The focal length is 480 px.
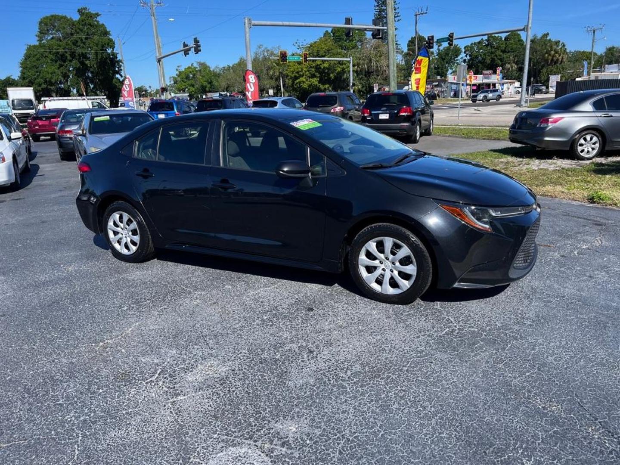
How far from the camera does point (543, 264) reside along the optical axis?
493 cm

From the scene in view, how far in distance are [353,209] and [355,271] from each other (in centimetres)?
55

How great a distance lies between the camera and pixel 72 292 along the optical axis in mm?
4707

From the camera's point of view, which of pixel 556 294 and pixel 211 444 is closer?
pixel 211 444

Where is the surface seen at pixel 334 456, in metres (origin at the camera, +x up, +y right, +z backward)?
(-1.15, 0.12, -2.47)

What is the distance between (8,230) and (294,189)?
210 inches

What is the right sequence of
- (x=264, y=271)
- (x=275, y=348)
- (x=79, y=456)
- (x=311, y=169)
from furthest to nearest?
1. (x=264, y=271)
2. (x=311, y=169)
3. (x=275, y=348)
4. (x=79, y=456)

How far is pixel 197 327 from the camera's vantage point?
12.8 ft

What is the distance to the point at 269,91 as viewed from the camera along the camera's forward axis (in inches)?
2717

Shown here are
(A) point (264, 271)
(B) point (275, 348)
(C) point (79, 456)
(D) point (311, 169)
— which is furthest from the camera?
(A) point (264, 271)

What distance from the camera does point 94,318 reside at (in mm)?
4117

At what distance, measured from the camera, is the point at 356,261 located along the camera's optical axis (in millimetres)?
4145

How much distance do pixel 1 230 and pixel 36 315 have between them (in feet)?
12.8

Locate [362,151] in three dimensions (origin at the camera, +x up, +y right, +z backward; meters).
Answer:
(0.77, 0.50, -4.57)

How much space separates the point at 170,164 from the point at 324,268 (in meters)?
1.97

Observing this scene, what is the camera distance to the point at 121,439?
2658mm

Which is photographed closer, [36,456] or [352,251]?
[36,456]

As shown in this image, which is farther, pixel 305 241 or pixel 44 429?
pixel 305 241

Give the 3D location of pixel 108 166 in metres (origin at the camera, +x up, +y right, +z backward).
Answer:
(0.73, -2.24, -5.36)

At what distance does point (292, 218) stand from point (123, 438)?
2251 mm

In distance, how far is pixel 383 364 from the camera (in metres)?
3.28

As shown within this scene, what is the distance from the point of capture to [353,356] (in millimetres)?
3391

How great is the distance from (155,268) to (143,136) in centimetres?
144
